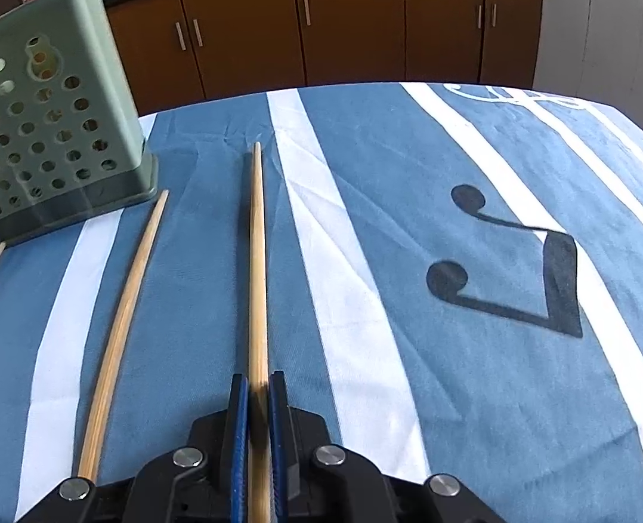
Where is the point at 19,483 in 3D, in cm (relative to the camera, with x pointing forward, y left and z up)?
(9.1, 11.9, -8.9)

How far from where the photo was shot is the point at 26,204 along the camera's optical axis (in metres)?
0.179

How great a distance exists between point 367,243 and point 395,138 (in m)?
0.115

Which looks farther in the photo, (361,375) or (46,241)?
(46,241)

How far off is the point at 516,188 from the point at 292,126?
0.545 ft

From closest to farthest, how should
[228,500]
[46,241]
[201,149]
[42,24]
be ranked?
[228,500]
[42,24]
[46,241]
[201,149]

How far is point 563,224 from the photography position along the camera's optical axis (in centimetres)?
19.4

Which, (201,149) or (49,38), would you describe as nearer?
(49,38)

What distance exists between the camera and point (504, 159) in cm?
24.1

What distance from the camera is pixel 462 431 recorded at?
0.116m

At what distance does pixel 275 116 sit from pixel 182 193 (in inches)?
4.40

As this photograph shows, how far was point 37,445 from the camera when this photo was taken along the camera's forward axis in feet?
0.341

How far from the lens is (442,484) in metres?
0.064

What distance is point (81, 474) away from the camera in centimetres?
9.6

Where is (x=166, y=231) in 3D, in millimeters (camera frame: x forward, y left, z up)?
(189, 84, 17)

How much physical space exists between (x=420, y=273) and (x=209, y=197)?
0.415 feet

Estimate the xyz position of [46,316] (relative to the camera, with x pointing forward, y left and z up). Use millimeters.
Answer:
(150, 140, -26)

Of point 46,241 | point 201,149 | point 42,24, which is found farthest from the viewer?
point 201,149

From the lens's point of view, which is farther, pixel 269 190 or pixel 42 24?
pixel 269 190

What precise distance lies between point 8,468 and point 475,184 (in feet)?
0.959

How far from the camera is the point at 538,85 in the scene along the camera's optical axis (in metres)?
1.454

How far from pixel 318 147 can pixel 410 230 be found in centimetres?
9.5

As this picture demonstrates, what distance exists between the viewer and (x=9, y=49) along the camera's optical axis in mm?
110
